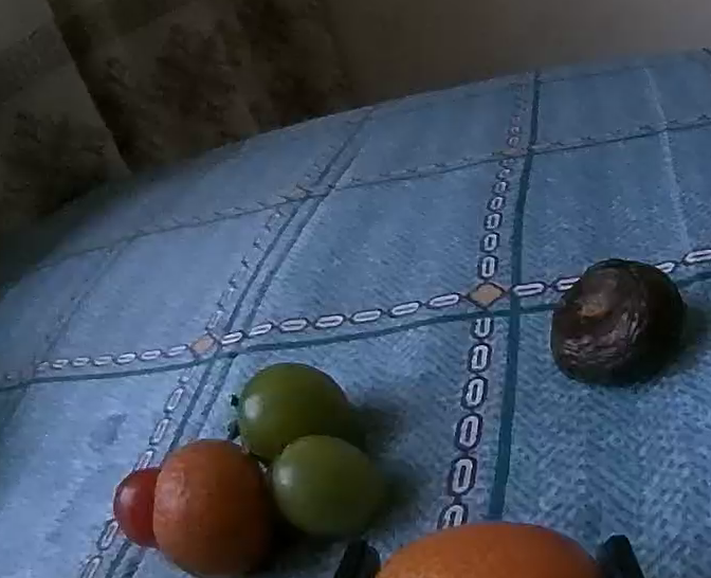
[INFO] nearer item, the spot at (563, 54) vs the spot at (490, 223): The spot at (490, 223).
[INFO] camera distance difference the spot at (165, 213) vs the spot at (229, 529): 11.1 inches.
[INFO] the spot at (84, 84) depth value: 25.6 inches.
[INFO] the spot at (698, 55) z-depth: 15.2 inches.
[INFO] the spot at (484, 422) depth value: 7.3 inches.
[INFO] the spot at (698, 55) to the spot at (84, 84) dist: 23.5 inches.
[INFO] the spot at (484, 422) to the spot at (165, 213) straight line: 12.6 inches.
